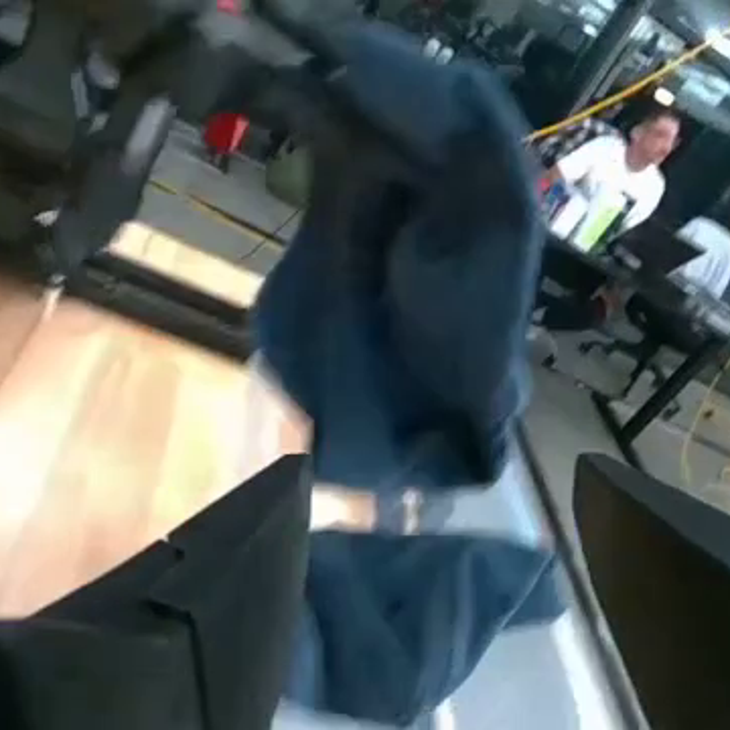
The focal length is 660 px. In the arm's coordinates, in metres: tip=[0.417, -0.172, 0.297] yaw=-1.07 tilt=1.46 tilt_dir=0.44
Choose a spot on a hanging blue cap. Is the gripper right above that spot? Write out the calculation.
Hanging blue cap: pixel (410, 284)
Going straight down, the gripper lands: below the image
Error right in the image ≈ 0.011 m
Error up in the image ≈ 0.159 m
Image right, in the arm's axes = (cos(yaw), sin(yaw)) = (cos(-1.07), sin(-1.07)) = (0.480, -0.877)
Image up, in the arm's axes = (-sin(yaw), cos(yaw)) = (0.877, 0.480)
Move = error right × image right + error up × image up = 0.011 × (0.480, -0.877) + 0.159 × (0.877, 0.480) = (0.145, 0.067) m
Target = tip + move = (0.417, -0.172) + (0.145, 0.067) = (0.562, -0.105) m
Length of the move = √(0.145² + 0.067²) = 0.160 m
Lined up (within 0.02 m)? 0.160 ≥ 0.02, so no
